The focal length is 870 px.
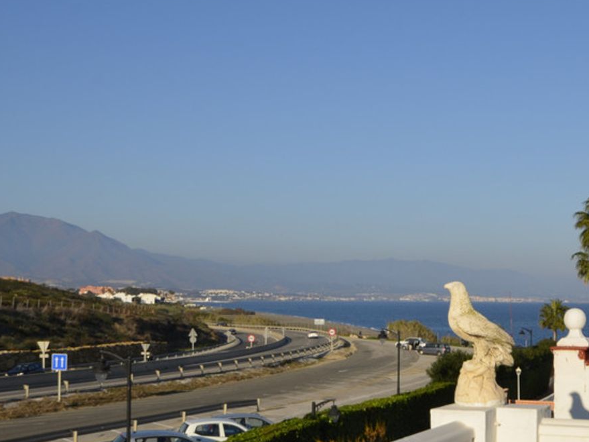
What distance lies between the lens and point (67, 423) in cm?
4024

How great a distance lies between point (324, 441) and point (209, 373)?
1506 inches

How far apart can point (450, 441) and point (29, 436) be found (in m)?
34.0

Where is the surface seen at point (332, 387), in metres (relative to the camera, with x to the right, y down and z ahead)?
(2.55, 10.96, 56.75)

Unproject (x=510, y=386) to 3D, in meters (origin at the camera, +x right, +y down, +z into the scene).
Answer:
(11.14, 8.55, 43.54)

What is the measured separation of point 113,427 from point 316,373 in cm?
3014

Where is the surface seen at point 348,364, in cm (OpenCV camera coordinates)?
(476, 1249, 7494)

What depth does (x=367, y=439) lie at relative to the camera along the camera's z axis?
2806 cm

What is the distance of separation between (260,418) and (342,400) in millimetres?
17392

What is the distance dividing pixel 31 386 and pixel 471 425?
5375 cm

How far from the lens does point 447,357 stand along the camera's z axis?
47.8 metres

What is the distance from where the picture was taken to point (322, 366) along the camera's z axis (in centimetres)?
7283

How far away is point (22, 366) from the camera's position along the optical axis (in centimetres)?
6368

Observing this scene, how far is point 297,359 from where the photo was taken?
3023 inches

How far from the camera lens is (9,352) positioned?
66.0 m

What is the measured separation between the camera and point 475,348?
5326 millimetres

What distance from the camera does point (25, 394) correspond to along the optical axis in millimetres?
48762

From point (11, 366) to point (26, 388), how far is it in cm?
1649
